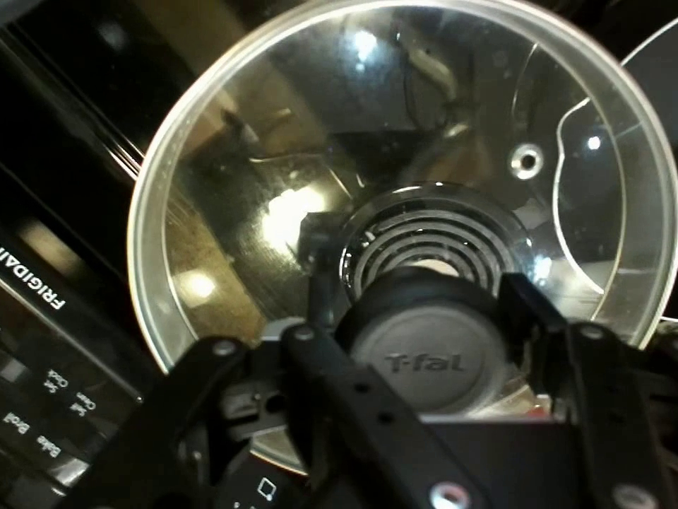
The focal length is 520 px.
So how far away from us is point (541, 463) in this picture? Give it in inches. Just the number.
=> 3.4
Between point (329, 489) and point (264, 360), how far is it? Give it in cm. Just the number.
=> 4.4
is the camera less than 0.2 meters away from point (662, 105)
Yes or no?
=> no
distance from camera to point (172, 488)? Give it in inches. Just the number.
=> 3.1
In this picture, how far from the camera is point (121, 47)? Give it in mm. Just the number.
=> 414
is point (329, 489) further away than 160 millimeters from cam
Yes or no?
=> no
